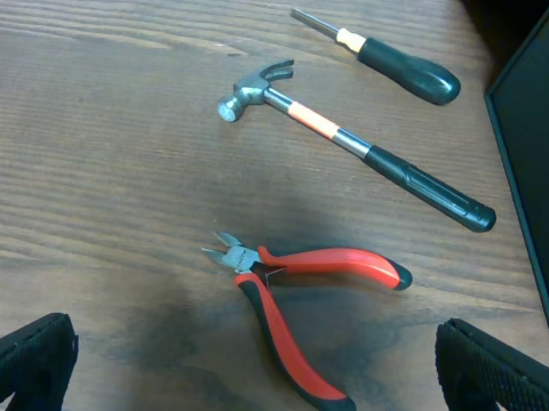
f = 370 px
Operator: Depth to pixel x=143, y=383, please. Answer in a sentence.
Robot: Seen from the camera, pixel x=143, y=383 lies at a depth of 6.7 inches.
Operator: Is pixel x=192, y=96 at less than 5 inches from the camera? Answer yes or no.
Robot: No.
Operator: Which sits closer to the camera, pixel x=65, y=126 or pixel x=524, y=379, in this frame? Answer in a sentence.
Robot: Of pixel x=65, y=126 and pixel x=524, y=379, the lower depth value goes to pixel x=524, y=379.
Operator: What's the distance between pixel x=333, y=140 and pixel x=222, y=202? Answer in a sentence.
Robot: The 3D distance between pixel x=333, y=140 and pixel x=222, y=202 comes to 3.3 inches.
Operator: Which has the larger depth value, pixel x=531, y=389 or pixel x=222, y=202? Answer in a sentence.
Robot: Of pixel x=531, y=389 and pixel x=222, y=202, the camera is farther from pixel x=222, y=202.
